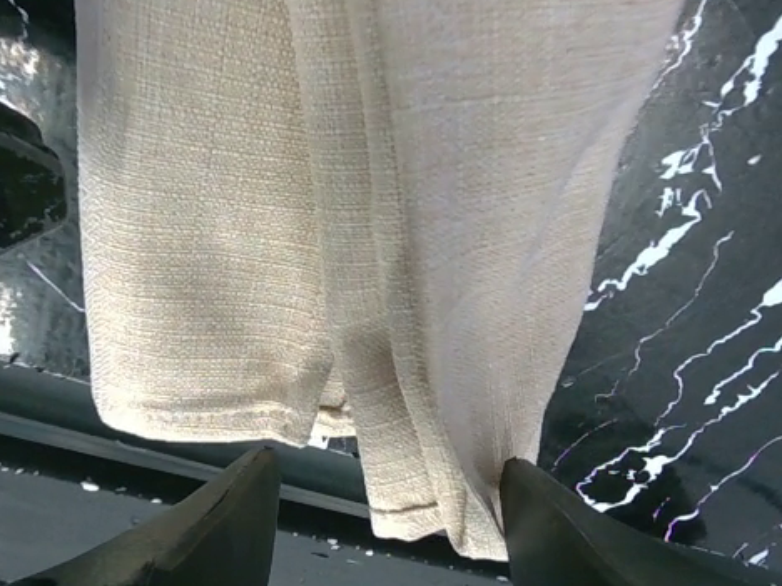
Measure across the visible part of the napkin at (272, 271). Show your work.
Real span ≈ 10.9 cm
Edges: (84, 271), (592, 271)
Span in the image = 592 - 84 = 508 px
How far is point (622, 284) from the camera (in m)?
0.17
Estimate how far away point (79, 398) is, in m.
0.19
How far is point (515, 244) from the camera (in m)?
0.12
